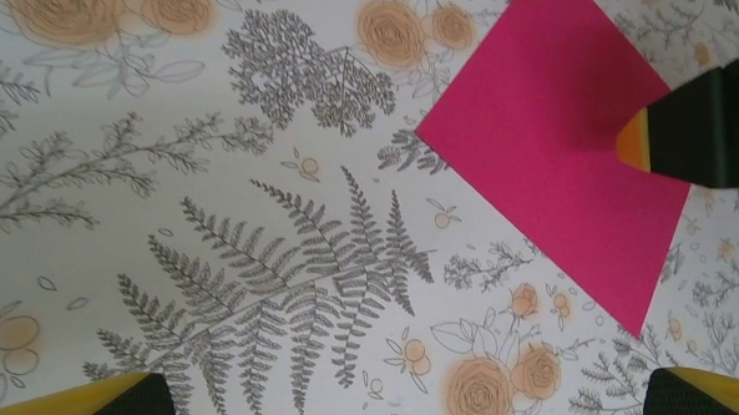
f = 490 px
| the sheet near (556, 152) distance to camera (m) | 0.30 |
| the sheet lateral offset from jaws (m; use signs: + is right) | 0.10 |
